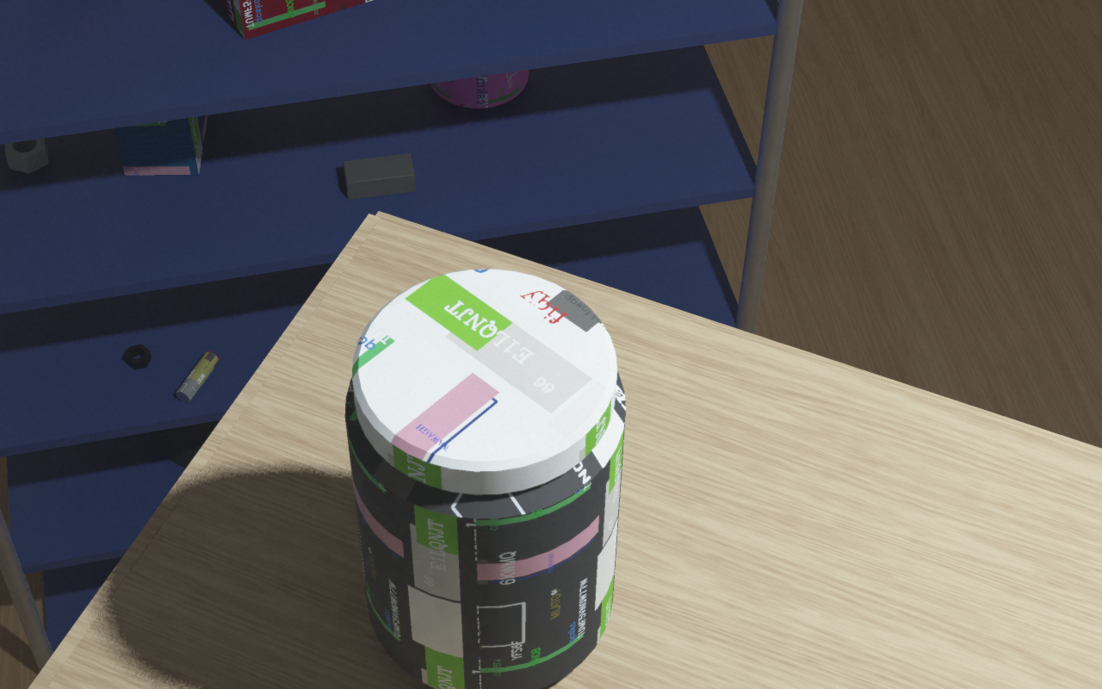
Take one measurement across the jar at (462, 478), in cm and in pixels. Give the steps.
Actual span ≈ 8.1 cm
Opposite edges: (352, 478), (621, 478)
Span in the image = 621 - 352 = 269 px
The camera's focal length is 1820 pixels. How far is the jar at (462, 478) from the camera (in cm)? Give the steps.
Distance from the camera = focal length × actual span / span in the image = 1820 × 8.1 / 269 = 54.8 cm
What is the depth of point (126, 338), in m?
1.623
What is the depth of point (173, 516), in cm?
65.2
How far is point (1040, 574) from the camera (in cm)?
64.0
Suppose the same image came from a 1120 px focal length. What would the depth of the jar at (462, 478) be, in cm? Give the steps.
Distance from the camera = focal length × actual span / span in the image = 1120 × 8.1 / 269 = 33.7 cm
